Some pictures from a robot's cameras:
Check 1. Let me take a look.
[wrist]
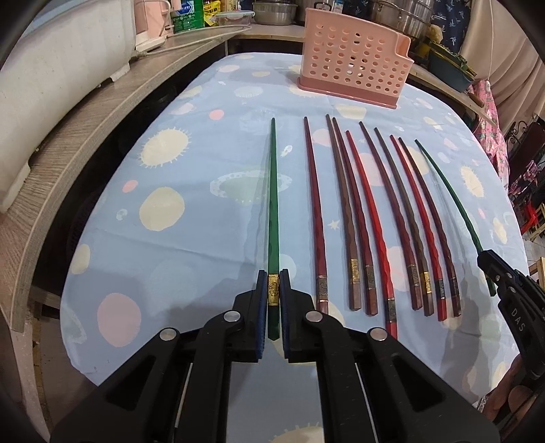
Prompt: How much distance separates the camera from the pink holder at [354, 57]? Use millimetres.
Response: 232

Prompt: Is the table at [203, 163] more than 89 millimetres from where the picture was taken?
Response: Yes.

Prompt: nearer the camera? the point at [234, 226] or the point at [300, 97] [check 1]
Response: point at [234, 226]

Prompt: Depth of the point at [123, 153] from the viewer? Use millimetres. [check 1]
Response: 465

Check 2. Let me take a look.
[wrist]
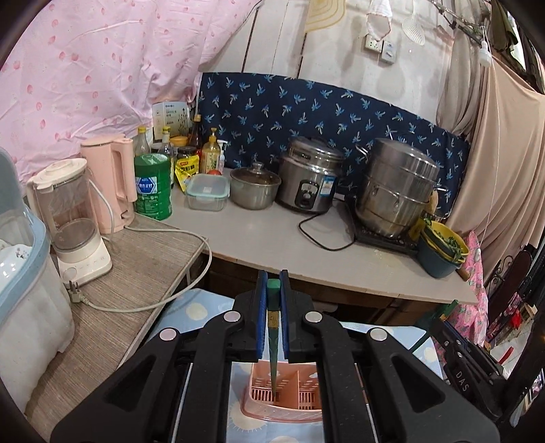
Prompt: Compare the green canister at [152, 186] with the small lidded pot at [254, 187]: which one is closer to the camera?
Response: green canister

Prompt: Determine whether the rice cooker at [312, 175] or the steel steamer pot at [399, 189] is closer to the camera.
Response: steel steamer pot

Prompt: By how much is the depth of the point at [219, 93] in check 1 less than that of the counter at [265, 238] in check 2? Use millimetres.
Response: 341

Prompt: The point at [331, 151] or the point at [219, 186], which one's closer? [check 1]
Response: point at [219, 186]

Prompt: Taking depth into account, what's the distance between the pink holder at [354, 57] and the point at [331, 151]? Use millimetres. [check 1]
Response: 185

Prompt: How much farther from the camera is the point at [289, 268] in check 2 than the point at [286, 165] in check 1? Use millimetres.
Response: 328

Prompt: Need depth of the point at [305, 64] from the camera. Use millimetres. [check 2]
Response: 824

